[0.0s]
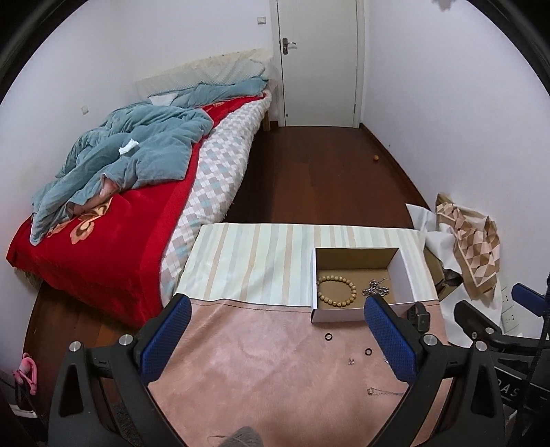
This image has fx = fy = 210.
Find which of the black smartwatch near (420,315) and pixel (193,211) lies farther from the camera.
pixel (193,211)
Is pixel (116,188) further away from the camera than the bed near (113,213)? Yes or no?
yes
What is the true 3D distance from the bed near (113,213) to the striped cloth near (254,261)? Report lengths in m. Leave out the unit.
0.481
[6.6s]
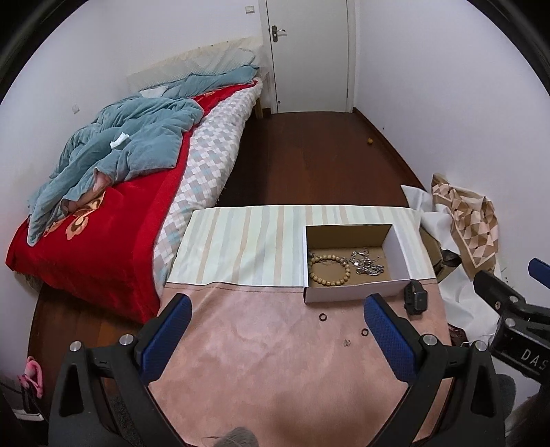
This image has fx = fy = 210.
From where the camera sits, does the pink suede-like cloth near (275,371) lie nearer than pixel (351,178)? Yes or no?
yes
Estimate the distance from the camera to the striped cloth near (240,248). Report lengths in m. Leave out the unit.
0.439
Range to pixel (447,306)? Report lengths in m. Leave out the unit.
0.566
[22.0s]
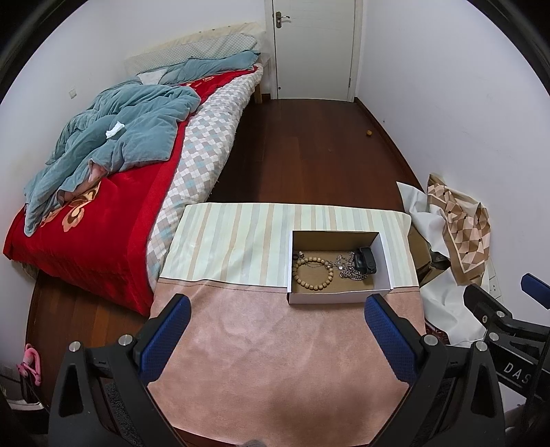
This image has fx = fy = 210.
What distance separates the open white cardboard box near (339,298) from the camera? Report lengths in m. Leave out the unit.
0.342
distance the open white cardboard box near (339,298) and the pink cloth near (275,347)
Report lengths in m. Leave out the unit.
0.142
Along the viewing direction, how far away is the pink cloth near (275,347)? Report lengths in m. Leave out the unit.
0.333
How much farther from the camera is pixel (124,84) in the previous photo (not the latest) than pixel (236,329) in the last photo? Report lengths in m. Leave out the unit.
1.087
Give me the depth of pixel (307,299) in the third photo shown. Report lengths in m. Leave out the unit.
0.347
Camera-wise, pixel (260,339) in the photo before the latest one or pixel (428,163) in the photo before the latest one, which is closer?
pixel (260,339) in the photo before the latest one
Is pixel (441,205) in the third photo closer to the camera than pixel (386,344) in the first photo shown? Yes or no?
no
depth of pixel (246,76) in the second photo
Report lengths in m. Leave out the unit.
1.410
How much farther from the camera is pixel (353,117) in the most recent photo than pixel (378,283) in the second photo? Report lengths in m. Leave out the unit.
1.424
